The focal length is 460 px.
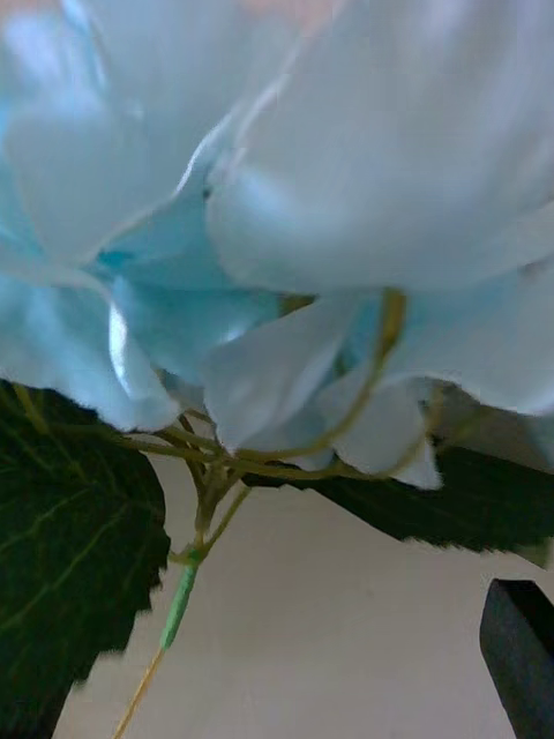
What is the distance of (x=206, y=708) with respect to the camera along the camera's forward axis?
0.15m

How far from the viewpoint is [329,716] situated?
0.14 metres

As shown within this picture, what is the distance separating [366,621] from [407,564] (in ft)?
0.08

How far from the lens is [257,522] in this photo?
142 mm

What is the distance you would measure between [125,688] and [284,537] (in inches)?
2.97

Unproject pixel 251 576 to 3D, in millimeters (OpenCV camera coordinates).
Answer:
(-6, 65, 144)

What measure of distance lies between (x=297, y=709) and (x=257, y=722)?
14 millimetres

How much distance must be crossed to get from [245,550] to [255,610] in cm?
2.0

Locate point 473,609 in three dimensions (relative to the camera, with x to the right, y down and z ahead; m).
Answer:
(0.063, 0.074, 0.140)

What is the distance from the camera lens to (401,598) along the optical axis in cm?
14.1

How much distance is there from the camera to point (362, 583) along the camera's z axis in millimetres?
141

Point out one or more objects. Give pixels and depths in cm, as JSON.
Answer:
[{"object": "thin stem", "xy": [179, 601], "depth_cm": 14.6}]

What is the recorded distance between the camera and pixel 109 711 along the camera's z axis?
15.0cm

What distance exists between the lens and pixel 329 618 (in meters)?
0.14

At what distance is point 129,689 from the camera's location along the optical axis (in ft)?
0.49
